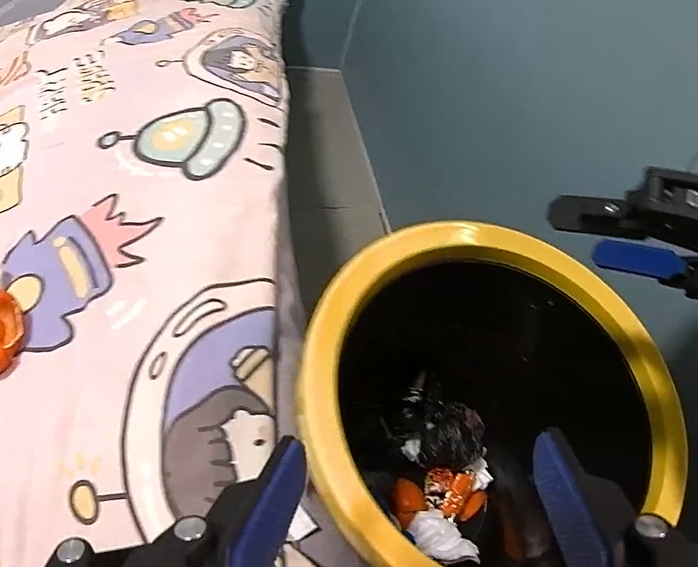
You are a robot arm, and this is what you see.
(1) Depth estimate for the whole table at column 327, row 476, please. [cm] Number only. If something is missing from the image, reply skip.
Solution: skip
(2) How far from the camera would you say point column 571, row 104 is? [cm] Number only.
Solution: 47.6
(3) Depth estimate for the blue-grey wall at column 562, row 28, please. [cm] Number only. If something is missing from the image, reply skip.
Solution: 47.3
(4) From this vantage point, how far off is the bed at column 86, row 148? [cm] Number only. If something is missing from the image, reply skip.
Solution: 41.0
